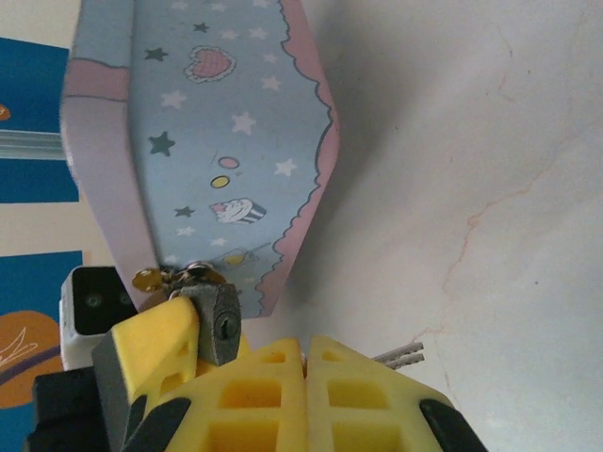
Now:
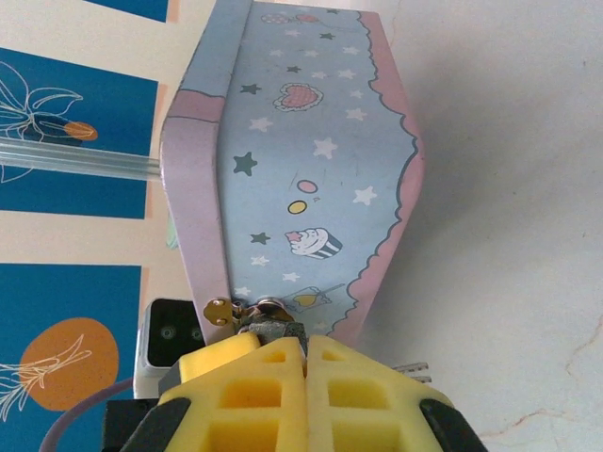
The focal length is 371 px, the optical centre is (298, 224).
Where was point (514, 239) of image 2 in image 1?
[399, 173]
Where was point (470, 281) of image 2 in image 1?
[368, 219]
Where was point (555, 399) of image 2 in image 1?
[436, 317]
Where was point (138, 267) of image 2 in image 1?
[79, 252]
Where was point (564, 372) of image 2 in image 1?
[442, 291]
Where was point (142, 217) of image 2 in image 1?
[76, 199]
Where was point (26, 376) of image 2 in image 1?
out of view
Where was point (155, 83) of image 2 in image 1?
[66, 51]
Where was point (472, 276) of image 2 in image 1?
[369, 215]
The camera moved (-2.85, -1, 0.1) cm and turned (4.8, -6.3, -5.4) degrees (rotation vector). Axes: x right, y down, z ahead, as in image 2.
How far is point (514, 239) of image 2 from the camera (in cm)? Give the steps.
In image 1: (399, 173)
Lens distortion: small
Without the rotation = (399, 173) rotated by (-4.8, 6.3, 5.4) degrees = (447, 215)
Parallax in x = 447 − 514 = -67 px
Pixels from centre = 447 − 298 = 149 px
Depth = (focal length × move right − pixels from centre × move ahead) ÷ parallax = (371 × (-2.85) − 149 × 0.1) ÷ (-67) = (-1057.35 − 14.9) ÷ (-67) = -1072.25 ÷ (-67) = 16.0 cm
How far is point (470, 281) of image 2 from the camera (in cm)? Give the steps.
In image 1: (368, 219)
Lens distortion: small
Without the rotation = (368, 219) rotated by (-4.8, 6.3, 5.4) degrees = (410, 259)
Parallax in x = 410 − 470 = -60 px
Pixels from centre = 410 − 298 = 112 px
Depth = (focal length × move right − pixels from centre × move ahead) ÷ parallax = (371 × (-2.85) − 112 × 0.1) ÷ (-60) = (-1057.35 − 11.2) ÷ (-60) = -1068.55 ÷ (-60) = 17.8 cm
